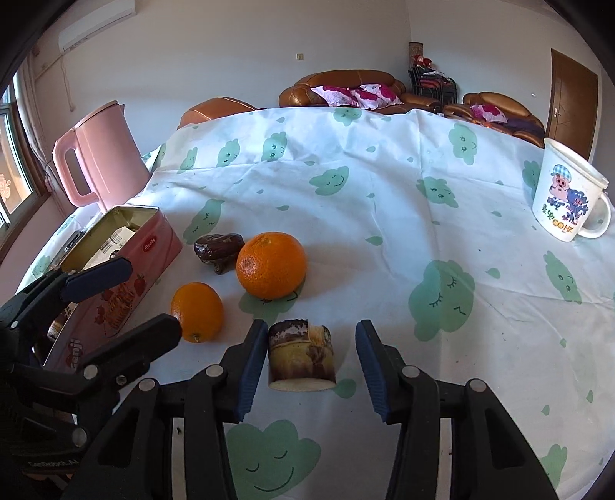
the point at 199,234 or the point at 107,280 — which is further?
the point at 199,234

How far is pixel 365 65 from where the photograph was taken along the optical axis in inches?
95.88

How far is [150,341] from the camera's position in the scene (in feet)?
0.264

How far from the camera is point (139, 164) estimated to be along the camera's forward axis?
0.364 metres

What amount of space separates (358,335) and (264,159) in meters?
0.312

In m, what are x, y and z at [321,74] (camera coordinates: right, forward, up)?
(0.136, 2.127, 2.269)

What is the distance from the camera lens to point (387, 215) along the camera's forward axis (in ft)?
0.661

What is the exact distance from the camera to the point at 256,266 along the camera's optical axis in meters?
0.140

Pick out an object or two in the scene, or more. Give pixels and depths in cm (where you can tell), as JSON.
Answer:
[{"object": "pink kettle", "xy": [98, 154]}, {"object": "pink tin", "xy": [150, 246], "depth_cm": 17.6}, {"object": "dark brown wrinkled fruit", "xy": [218, 246], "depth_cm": 16.8}, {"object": "white cartoon mug", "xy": [569, 200]}]

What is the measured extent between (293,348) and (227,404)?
4.4cm

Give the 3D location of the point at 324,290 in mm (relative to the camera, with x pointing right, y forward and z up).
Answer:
(9, 159, -17)

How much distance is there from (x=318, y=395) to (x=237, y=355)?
54mm

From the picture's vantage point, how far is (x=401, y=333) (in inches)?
5.03

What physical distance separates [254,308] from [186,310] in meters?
0.047

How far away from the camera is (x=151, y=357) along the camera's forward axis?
0.081 metres

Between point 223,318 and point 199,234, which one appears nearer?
point 223,318

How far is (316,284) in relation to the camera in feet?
0.534

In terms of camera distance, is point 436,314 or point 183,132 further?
point 183,132
